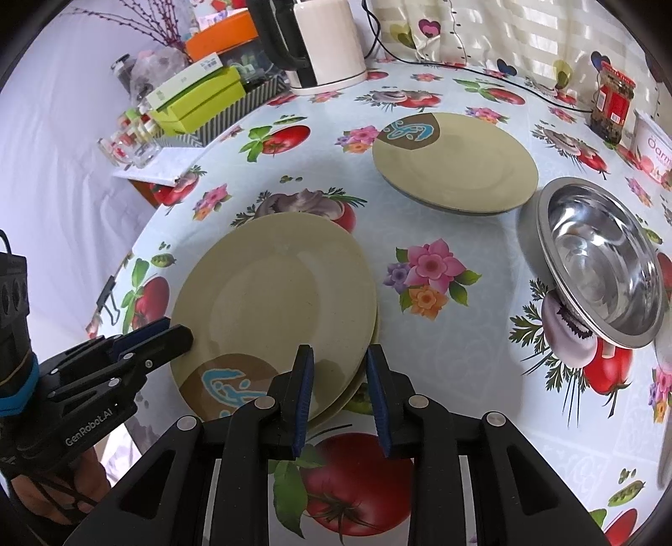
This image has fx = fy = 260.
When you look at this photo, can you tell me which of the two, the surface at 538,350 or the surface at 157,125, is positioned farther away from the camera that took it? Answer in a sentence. That would be the surface at 157,125.
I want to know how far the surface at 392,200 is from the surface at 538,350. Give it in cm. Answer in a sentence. That's roughly 15.2 cm.
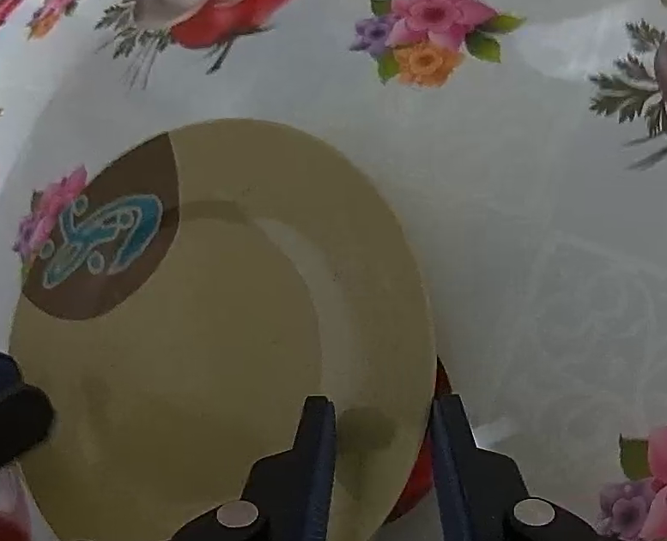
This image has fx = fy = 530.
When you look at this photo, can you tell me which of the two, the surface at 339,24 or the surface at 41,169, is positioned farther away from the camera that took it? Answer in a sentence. That would be the surface at 41,169.
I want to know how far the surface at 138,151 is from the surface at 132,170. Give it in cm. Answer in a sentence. That's roughly 0.7 cm.
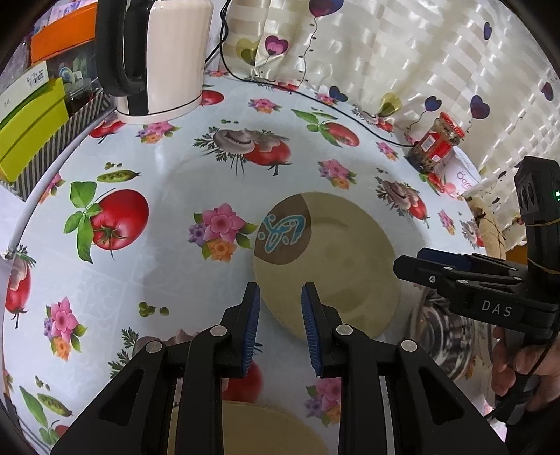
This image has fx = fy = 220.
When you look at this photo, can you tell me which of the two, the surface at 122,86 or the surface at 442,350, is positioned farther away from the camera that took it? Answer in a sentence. That would be the surface at 442,350.
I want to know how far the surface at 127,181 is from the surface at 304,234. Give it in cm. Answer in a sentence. That's roughly 19.1 cm.
